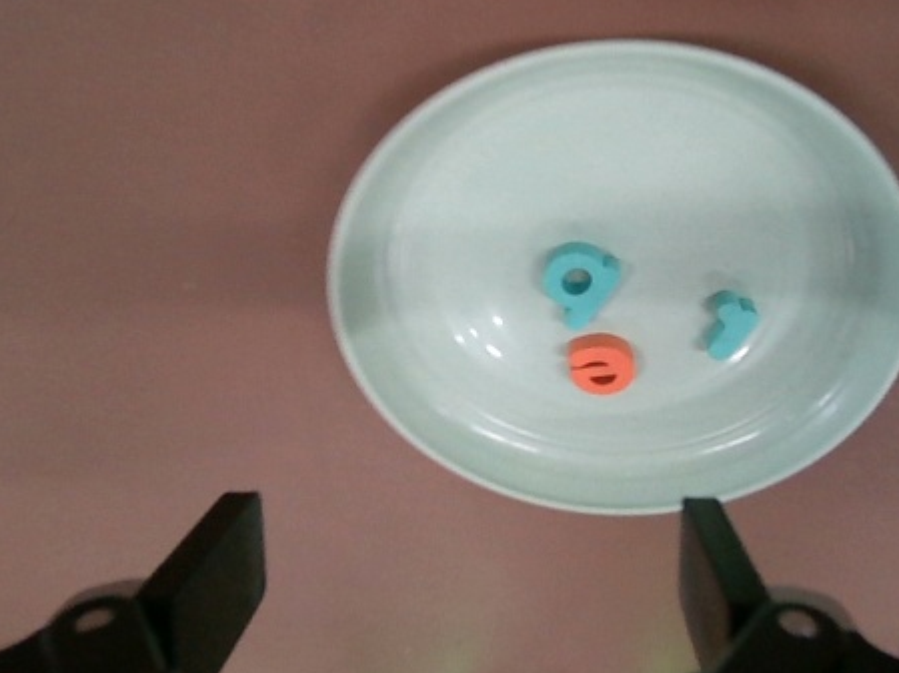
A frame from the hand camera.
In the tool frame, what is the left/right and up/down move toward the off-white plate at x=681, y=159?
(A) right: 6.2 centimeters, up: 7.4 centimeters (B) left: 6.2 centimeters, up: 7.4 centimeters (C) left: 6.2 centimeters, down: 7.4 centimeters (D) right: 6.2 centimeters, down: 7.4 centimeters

(A) right: 6.2 centimeters, up: 7.4 centimeters

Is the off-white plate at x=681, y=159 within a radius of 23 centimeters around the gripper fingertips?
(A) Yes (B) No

(A) Yes

